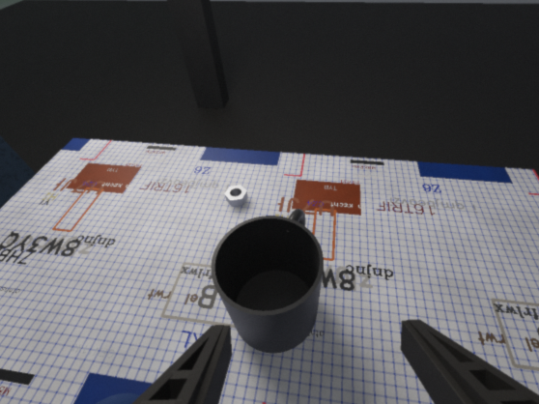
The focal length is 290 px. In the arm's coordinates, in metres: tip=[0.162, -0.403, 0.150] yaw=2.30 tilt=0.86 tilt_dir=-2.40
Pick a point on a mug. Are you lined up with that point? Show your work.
Mug: pixel (269, 280)
Spot straight below the gripper: (305, 400)
Error right in the image ≈ -0.032 m
Error up in the image ≈ 0.107 m
Image right, in the arm's axes = (cos(yaw), sin(yaw)) = (cos(2.30), sin(2.30)) = (-0.666, 0.746)
Image up, in the arm's axes = (-sin(yaw), cos(yaw)) = (-0.746, -0.666)
Move = error right × image right + error up × image up = -0.032 × (-0.666, 0.746) + 0.107 × (-0.746, -0.666) = (-0.059, -0.095) m
Goal = tip + move = (0.162, -0.403) + (-0.059, -0.095) = (0.103, -0.498) m
Distance to move = √((-0.059)² + (-0.095)²) = 0.112 m
Lined up (within 0.02 m)? 0.112 ≥ 0.02, so no
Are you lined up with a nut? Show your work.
Nut: pixel (234, 192)
Spot straight below the gripper: (305, 400)
Error right in the image ≈ -0.083 m
Error up in the image ≈ 0.238 m
Image right, in the arm's axes = (cos(yaw), sin(yaw)) = (cos(2.30), sin(2.30)) = (-0.666, 0.746)
Image up, in the arm's axes = (-sin(yaw), cos(yaw)) = (-0.746, -0.666)
Move = error right × image right + error up × image up = -0.083 × (-0.666, 0.746) + 0.238 × (-0.746, -0.666) = (-0.122, -0.220) m
Goal = tip + move = (0.162, -0.403) + (-0.122, -0.220) = (0.040, -0.623) m
Distance to move = √((-0.122)² + (-0.220)²) = 0.252 m
Lined up (within 0.02 m)? 0.252 ≥ 0.02, so no
